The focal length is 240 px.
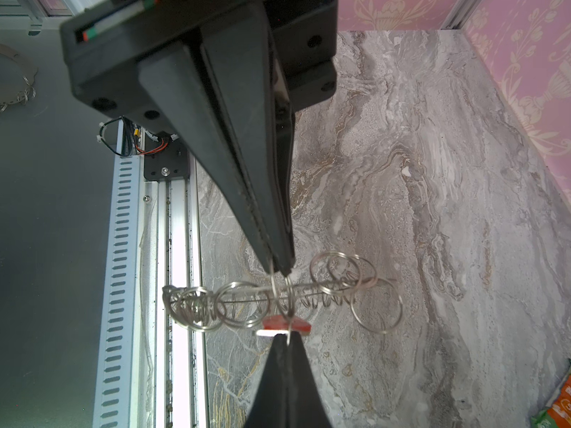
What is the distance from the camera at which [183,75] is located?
0.076 meters

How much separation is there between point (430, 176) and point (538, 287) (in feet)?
0.799

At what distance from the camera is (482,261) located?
0.415m

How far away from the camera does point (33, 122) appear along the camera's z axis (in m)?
0.409

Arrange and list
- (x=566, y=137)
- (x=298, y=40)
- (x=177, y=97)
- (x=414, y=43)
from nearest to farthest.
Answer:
(x=177, y=97)
(x=298, y=40)
(x=566, y=137)
(x=414, y=43)

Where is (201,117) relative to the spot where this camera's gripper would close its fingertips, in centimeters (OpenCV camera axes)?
(-2.7, -7.8, -1.7)

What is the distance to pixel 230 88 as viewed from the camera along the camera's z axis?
75 millimetres

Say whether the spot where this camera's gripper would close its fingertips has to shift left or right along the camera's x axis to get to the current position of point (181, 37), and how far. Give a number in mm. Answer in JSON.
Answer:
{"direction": "left", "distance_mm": 32}

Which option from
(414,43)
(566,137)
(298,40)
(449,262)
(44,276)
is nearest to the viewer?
(298,40)

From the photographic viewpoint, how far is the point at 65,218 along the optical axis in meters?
0.363

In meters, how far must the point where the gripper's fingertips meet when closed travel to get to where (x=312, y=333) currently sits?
0.279

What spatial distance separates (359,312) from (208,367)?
0.729 ft

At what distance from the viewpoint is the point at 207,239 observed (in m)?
0.377

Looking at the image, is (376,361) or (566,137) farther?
(566,137)

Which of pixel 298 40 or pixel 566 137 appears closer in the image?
pixel 298 40

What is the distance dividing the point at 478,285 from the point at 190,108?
0.496 meters

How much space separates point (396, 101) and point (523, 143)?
290 mm

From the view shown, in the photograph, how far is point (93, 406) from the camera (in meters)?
0.295

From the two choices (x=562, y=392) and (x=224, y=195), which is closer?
(x=224, y=195)

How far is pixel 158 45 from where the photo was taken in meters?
0.075

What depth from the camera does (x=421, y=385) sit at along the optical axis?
0.342m

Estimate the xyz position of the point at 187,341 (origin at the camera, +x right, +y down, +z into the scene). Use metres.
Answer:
(-0.132, 0.161, 0.330)

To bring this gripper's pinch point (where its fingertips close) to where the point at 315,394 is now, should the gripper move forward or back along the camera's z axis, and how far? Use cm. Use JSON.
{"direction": "back", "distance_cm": 3.0}

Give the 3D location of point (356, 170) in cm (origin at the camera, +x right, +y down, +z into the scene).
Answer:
(13.3, -7.7, 45.0)

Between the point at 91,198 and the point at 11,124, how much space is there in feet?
0.654

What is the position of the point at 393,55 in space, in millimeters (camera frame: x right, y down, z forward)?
(263, -361, 574)

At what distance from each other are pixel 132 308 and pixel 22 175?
272 mm
